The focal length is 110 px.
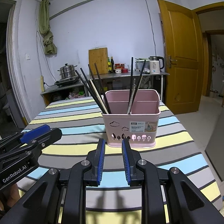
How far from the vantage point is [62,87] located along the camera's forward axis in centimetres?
132.0

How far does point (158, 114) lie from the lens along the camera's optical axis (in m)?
0.234

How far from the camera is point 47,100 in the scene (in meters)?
1.460

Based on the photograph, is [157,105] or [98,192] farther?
[157,105]

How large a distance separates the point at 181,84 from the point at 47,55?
2281 mm

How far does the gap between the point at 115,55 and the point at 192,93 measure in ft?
4.804

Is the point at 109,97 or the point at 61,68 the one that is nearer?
the point at 109,97

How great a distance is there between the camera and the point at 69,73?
1.405 m

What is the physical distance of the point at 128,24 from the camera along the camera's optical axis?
131.2cm

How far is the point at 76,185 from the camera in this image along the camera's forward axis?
0.169ft

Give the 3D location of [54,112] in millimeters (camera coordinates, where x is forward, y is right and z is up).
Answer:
(588, -351, 0)

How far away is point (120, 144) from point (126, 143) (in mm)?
203

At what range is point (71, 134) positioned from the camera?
38.1 cm

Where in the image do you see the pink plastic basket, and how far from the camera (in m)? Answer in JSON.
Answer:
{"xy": [132, 118], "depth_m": 0.251}

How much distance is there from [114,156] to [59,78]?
1854mm

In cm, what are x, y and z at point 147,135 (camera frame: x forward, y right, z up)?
(26.8, 9.4, -6.0)

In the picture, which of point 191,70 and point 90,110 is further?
point 191,70

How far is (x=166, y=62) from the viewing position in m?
1.313
